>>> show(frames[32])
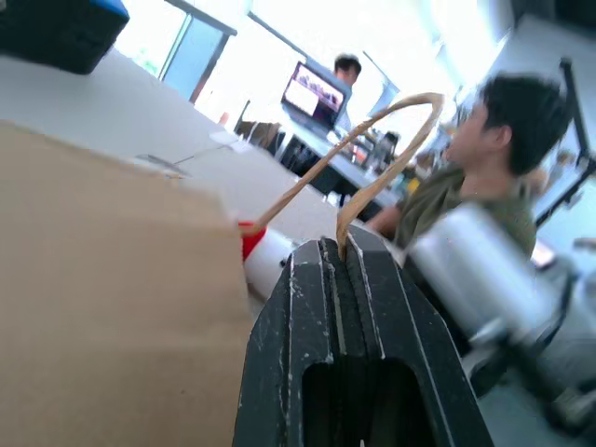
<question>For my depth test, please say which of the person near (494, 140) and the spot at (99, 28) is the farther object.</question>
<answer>Of the person near (494, 140) and the spot at (99, 28), the more distant from the viewpoint is the person near (494, 140).</answer>
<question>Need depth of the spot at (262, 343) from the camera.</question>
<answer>The depth of the spot at (262, 343) is 61mm.</answer>
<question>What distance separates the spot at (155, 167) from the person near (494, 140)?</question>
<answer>The spot at (155, 167) and the person near (494, 140) sit about 787mm from each other.</answer>
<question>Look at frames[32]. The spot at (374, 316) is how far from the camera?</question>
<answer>The spot at (374, 316) lies at roughly 61mm from the camera.</answer>
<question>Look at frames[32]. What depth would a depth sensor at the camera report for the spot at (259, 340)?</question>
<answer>The depth of the spot at (259, 340) is 62mm.</answer>
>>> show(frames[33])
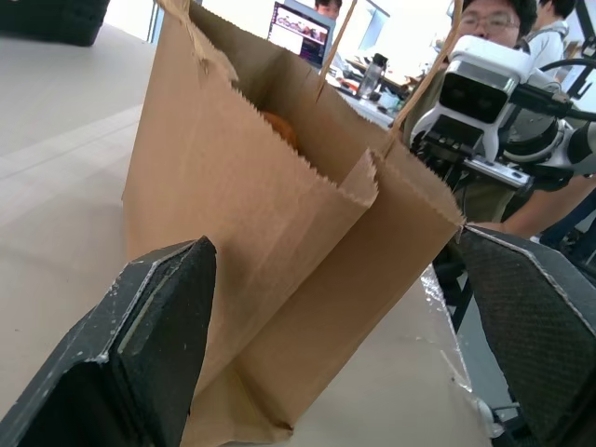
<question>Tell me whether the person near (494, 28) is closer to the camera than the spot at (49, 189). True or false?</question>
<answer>false</answer>
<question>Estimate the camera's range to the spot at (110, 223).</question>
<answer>Relative to the camera, the spot at (110, 223) sits at a depth of 263mm.</answer>
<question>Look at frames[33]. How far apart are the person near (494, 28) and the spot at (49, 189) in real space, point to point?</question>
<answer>In the real scene, the person near (494, 28) and the spot at (49, 189) are separated by 991mm, point to point.</answer>
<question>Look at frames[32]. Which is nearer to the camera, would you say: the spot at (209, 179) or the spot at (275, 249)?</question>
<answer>Comparing how far the spot at (209, 179) and the spot at (275, 249) are from the camera, the nearer is the spot at (275, 249).</answer>
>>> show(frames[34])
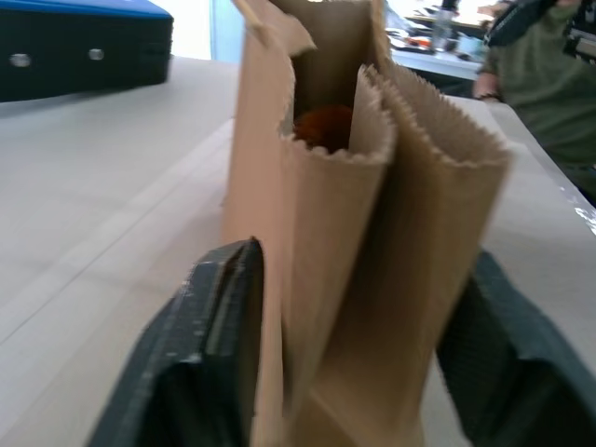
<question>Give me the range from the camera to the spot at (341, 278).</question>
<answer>In this image, the depth of the spot at (341, 278) is roughly 63mm.</answer>
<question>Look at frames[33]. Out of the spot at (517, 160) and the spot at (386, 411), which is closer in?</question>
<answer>Between the spot at (517, 160) and the spot at (386, 411), the one closer to the camera is the spot at (386, 411).</answer>
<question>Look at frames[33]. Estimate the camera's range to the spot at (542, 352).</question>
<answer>The spot at (542, 352) has a depth from the camera of 66mm.</answer>
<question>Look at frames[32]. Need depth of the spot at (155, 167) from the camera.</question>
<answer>Along the camera's viewing axis, the spot at (155, 167) is 407mm out.</answer>
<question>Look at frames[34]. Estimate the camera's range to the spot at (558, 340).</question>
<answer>The spot at (558, 340) has a depth from the camera of 62mm.</answer>
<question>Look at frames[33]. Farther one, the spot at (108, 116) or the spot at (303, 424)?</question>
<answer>Of the spot at (108, 116) and the spot at (303, 424), the more remote from the camera is the spot at (108, 116).</answer>
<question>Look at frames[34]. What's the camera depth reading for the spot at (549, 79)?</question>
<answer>The camera sees the spot at (549, 79) at a depth of 857mm.</answer>
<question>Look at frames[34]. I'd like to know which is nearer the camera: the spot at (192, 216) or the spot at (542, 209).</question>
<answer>The nearer to the camera, of the spot at (192, 216) and the spot at (542, 209), is the spot at (192, 216).</answer>
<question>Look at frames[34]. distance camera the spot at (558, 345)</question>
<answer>From the lens, the spot at (558, 345) is about 62mm away.</answer>
